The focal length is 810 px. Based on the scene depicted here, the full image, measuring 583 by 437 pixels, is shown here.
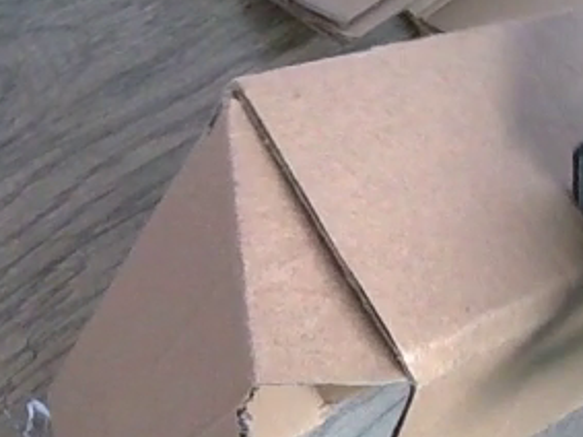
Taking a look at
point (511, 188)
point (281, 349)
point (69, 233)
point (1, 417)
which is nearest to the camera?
point (281, 349)

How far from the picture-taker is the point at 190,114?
33.9 centimetres

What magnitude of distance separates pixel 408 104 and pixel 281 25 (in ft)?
0.788

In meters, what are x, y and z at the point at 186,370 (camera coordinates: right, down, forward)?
(-0.018, 0.025, 0.134)

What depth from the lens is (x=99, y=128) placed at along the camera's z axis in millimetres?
323

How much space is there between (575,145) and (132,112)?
0.708 feet

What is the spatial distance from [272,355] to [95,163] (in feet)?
0.739

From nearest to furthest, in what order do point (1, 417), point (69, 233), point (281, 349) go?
point (281, 349)
point (1, 417)
point (69, 233)

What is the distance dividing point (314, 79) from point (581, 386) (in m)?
0.091

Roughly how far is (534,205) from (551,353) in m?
0.027

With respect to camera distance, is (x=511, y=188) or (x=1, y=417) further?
(x=1, y=417)

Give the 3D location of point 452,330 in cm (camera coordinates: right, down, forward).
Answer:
(2.3, 1.6, 11.8)

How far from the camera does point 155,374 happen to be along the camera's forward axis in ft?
0.489

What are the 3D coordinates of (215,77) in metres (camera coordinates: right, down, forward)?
(-0.033, -0.059, 0.348)

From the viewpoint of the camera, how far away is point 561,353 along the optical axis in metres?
0.149

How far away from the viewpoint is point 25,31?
12.76 inches

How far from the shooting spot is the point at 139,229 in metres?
0.316

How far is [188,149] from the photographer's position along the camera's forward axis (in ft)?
1.095

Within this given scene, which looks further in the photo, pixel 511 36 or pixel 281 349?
pixel 511 36

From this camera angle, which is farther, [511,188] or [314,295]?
[511,188]

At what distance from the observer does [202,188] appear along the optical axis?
0.129 metres

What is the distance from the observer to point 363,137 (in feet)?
0.428

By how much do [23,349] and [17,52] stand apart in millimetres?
119
